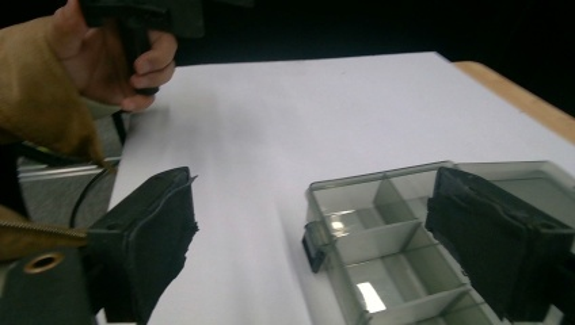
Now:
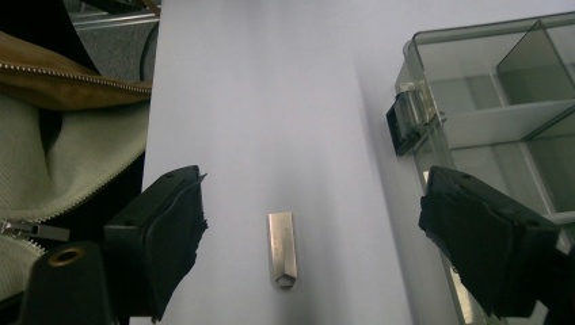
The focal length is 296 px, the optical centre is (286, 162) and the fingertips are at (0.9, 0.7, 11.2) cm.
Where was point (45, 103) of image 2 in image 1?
out of view
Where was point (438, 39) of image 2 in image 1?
[326, 187]
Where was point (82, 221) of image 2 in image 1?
out of view
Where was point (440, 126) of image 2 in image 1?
[334, 246]
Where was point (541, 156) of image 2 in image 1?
[416, 264]
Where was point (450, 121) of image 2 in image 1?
[342, 241]
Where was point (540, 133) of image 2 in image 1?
[407, 245]
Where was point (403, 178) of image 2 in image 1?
[320, 291]
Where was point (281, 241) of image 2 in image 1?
out of view
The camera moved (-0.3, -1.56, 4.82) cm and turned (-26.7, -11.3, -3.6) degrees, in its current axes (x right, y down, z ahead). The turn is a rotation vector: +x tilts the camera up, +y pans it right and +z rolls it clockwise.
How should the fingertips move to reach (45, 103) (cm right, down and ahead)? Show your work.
In image 1: out of view, so can't triangulate
Depth ≈ 22.5 cm
Right of the camera ≈ -18.6 cm
Down from the camera ≈ -4.5 cm
Offset = (right, down, depth) − fingertips = (-18.6, -4.5, 22.5) − (0.9, 0.7, 11.2) = (-19.5, -5.2, 11.3) cm
Between the fingers? no
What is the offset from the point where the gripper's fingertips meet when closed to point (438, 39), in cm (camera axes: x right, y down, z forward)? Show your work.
In image 1: (326, 187)
Lens distortion: too large to triangulate
Depth ≈ 15.0 cm
Right of the camera = (x − centre x) × depth ÷ focal length = (438 − 286) × 15.0 ÷ 296 = 7.7 cm
Down from the camera = (y − centre y) × depth ÷ focal length = (39 − 162) × 15.0 ÷ 296 = -6.2 cm
Offset = (right, down, depth) − fingertips = (7.7, -6.2, 15.0) − (0.9, 0.7, 11.2) = (6.8, -6.9, 3.8) cm
Between the fingers? no
